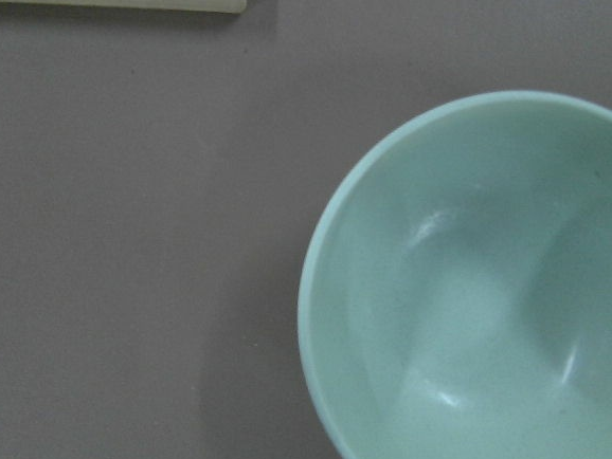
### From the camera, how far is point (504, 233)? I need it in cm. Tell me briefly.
About 19.8 cm.

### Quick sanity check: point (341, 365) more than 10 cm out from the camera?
Yes

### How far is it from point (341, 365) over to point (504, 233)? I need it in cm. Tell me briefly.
Just about 8.7 cm.

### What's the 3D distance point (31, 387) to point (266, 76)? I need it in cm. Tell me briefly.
Just about 15.6 cm.

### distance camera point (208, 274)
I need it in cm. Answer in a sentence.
That's 19.9 cm.

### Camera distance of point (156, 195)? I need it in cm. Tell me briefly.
Depth: 19.9 cm.

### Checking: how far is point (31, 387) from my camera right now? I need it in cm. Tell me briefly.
About 19.6 cm.

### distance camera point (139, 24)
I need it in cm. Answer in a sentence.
I'd estimate 20.0 cm.

